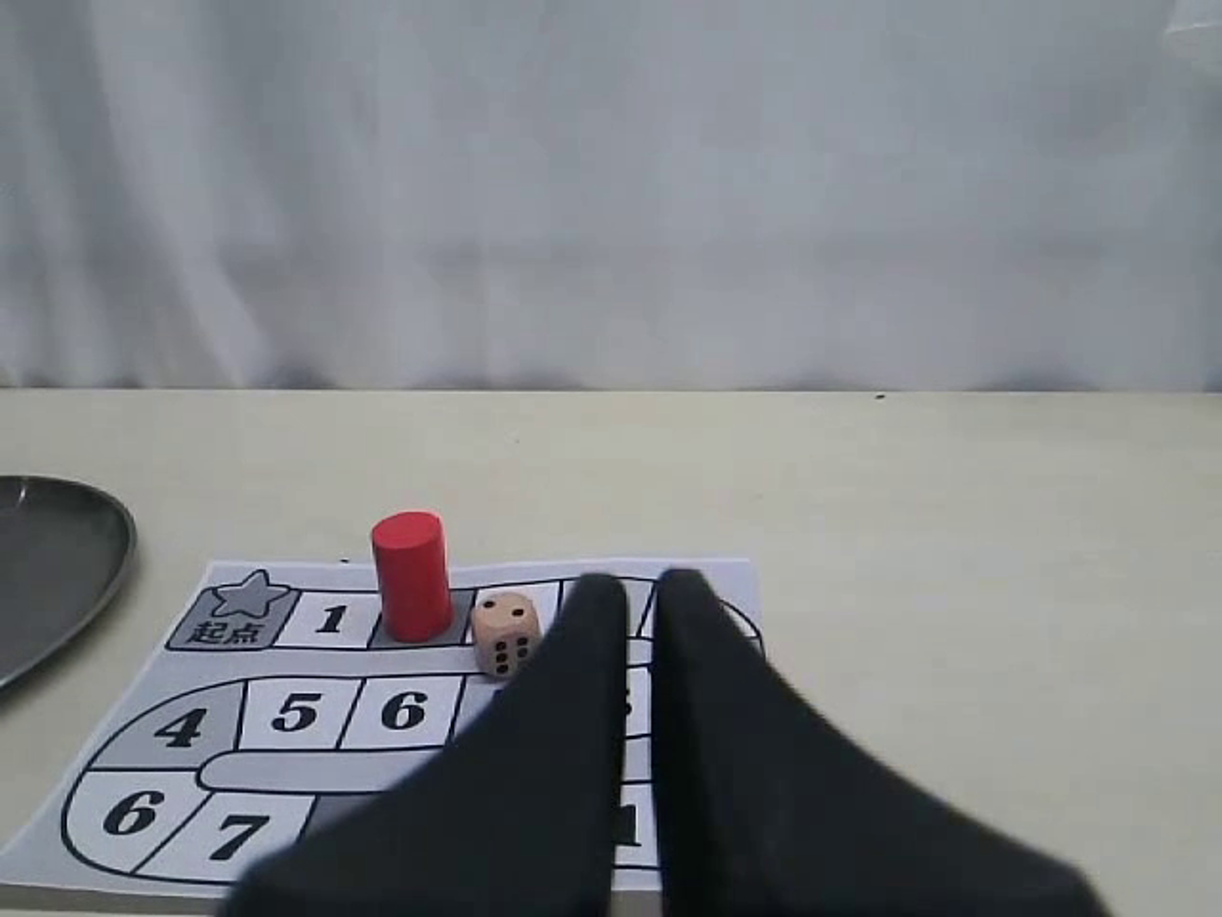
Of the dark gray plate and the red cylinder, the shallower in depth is the red cylinder.
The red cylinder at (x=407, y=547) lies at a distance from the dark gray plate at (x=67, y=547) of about 9 inches.
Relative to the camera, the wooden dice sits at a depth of 17 inches.
